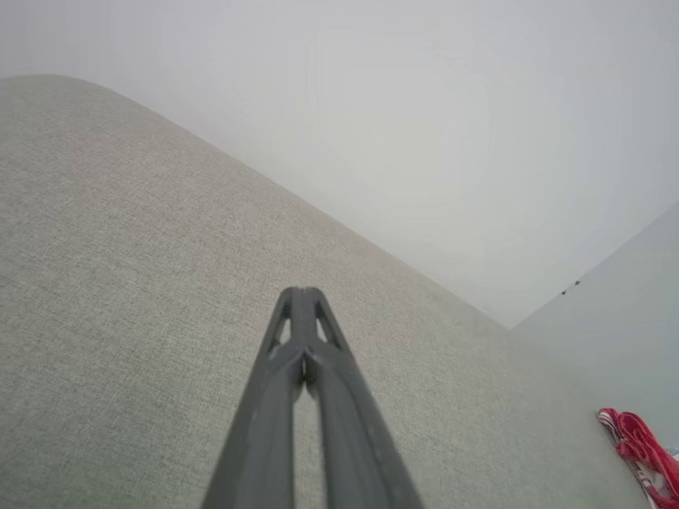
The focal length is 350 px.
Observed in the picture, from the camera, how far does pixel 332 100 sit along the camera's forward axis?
60.7 centimetres

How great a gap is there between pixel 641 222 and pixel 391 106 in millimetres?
621

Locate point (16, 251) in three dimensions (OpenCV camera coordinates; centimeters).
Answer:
(-19.6, -0.2, 18.8)

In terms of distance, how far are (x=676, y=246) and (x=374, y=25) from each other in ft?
2.68

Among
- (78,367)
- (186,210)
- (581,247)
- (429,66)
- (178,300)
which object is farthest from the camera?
(581,247)

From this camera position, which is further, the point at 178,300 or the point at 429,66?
the point at 429,66

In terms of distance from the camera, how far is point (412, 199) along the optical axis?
726 millimetres

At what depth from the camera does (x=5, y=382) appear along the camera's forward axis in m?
0.14

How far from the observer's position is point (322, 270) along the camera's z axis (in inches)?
14.63

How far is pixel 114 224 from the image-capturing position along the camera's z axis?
0.813 ft

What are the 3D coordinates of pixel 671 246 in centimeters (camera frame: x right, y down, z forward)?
(73.5, -1.8, 81.9)

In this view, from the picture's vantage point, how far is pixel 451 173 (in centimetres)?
70.0

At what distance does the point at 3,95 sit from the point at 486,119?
0.69 metres

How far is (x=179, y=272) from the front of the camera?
0.820ft

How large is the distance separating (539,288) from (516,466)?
65.9 centimetres

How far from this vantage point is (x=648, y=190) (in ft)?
2.46

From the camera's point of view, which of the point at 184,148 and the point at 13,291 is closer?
the point at 13,291

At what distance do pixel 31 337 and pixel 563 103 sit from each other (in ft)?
2.56

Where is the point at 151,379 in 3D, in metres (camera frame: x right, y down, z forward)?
(-0.106, 0.071, 0.188)

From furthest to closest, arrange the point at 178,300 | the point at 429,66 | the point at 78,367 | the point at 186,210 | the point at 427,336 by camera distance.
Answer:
1. the point at 429,66
2. the point at 427,336
3. the point at 186,210
4. the point at 178,300
5. the point at 78,367

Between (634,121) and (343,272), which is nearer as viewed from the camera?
(343,272)

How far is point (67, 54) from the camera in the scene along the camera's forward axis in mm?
517

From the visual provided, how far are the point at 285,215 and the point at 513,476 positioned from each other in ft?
1.13
